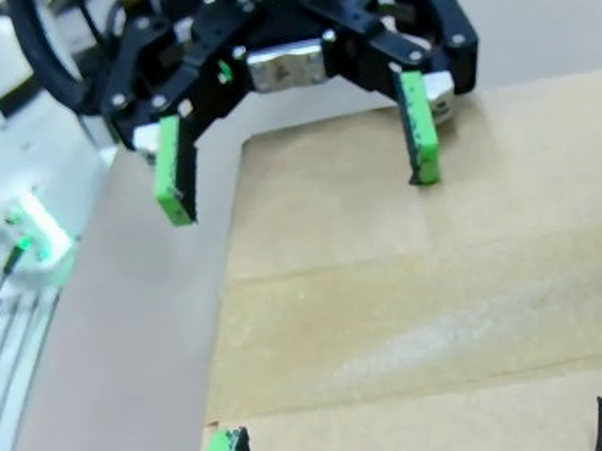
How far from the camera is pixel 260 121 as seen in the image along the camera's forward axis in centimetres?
50.6

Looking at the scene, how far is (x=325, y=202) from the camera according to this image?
0.24 meters

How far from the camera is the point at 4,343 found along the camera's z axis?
1.998ft

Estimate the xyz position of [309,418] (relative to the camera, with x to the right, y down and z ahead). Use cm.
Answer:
(0.2, 5.0, 16.4)

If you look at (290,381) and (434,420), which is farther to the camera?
(290,381)

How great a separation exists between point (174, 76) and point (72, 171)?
434mm

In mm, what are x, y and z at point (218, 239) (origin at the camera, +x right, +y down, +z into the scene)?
(-53, 8, 411)

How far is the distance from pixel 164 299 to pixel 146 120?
163 millimetres

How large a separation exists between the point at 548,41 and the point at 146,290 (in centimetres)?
37.0

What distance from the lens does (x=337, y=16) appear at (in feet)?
0.81

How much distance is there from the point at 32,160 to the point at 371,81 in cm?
45.4

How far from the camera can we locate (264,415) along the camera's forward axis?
17.5 cm

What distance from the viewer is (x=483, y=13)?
0.56 m

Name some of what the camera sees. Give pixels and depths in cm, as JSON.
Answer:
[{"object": "taped lid", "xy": [573, 290], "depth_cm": 17.0}]

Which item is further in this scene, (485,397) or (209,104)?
(209,104)

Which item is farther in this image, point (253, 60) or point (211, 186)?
point (211, 186)

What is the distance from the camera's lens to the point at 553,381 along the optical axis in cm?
15.1

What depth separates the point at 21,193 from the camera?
608 millimetres
